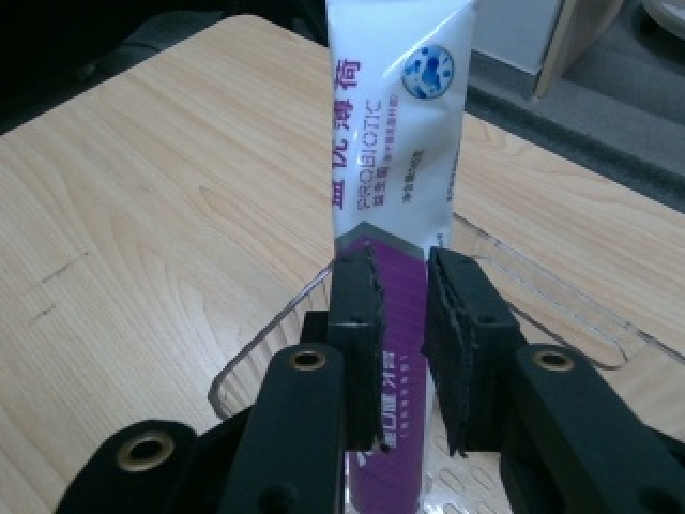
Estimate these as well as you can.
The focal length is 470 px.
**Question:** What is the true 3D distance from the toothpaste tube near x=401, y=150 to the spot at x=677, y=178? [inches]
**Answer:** about 50.6 in

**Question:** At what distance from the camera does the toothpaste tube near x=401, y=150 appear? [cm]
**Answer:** about 9.8 cm

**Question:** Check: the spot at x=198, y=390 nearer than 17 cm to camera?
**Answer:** no

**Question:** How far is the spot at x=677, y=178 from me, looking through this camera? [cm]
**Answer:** about 108.9 cm

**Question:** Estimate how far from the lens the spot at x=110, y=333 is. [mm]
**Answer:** about 255 mm

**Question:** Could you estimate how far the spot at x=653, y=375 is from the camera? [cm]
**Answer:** about 12.2 cm

